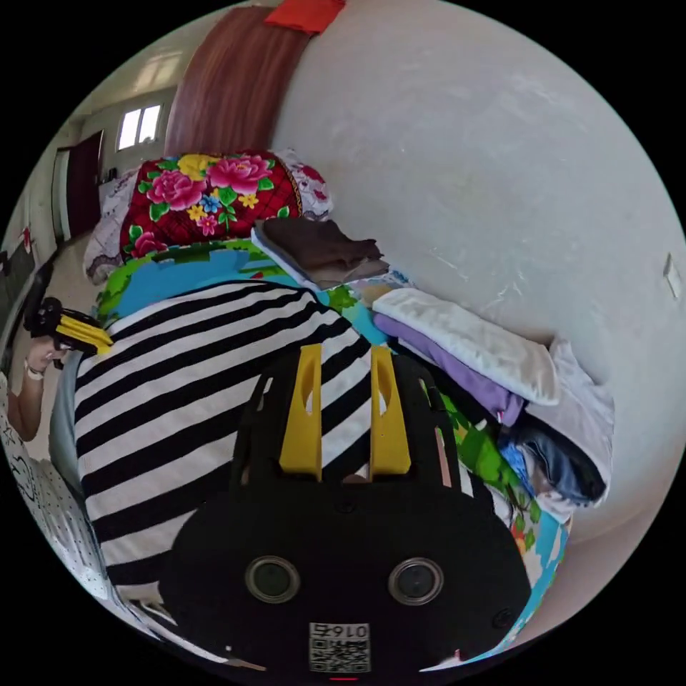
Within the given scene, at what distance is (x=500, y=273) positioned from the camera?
53.8 cm

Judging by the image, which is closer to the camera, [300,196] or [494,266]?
[494,266]

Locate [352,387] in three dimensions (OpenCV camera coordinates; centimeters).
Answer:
(1.6, 7.4, 37.8)

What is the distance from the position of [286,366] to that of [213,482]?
9.81 inches

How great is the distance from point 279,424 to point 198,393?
12.11 inches

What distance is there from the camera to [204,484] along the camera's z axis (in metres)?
0.193

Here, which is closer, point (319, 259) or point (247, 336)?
point (247, 336)

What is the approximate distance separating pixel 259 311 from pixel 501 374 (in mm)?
579

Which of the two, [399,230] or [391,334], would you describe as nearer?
[391,334]

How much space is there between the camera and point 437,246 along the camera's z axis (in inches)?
26.22

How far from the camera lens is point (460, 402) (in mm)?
405

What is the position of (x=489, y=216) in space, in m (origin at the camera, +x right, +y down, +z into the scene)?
(0.490, -0.442, 0.482)

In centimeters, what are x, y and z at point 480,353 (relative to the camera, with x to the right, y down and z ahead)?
(31.1, 1.1, 39.8)

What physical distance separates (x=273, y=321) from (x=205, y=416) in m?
0.252

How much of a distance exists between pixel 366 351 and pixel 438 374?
175 millimetres

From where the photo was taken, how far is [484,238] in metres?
0.530

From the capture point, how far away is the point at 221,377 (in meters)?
0.314

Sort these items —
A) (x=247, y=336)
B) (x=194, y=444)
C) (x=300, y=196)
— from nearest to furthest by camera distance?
(x=194, y=444) → (x=247, y=336) → (x=300, y=196)

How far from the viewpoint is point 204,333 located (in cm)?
36.0

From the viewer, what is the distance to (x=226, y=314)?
0.412 m

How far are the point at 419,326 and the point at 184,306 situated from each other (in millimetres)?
561

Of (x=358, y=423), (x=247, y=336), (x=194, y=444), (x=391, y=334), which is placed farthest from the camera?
(x=391, y=334)

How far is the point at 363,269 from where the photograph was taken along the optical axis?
2.161ft
